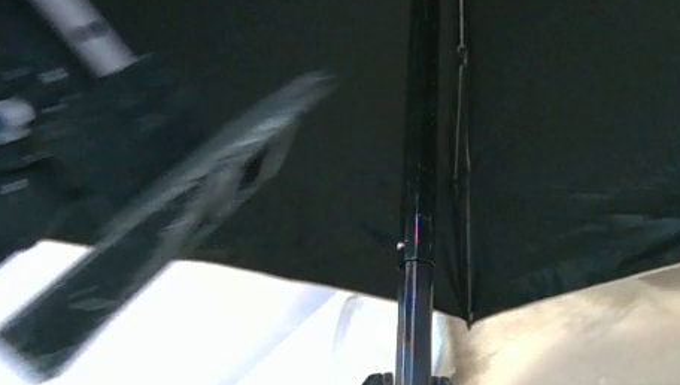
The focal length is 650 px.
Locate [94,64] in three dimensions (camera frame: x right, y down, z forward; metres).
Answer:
(-0.083, -0.044, 0.235)

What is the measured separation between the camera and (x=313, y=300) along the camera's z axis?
0.902 metres

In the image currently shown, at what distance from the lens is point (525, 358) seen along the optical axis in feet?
1.990

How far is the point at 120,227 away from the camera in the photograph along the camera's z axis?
0.199 m

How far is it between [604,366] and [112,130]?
0.473m

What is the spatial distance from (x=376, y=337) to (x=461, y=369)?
0.397 ft

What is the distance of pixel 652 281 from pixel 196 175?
0.529 m

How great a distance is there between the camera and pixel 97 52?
236mm

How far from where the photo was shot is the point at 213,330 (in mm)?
855

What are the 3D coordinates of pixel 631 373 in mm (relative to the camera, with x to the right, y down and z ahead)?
(249, 155, 522)

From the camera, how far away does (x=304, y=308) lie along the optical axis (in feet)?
2.950

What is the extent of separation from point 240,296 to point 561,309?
41.9 centimetres

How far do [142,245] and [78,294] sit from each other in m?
0.024

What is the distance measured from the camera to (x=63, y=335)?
20.0 centimetres

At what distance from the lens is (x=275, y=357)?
0.857m

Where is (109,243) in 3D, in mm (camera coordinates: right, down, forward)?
(-67, 15, 199)

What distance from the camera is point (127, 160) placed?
0.768 ft
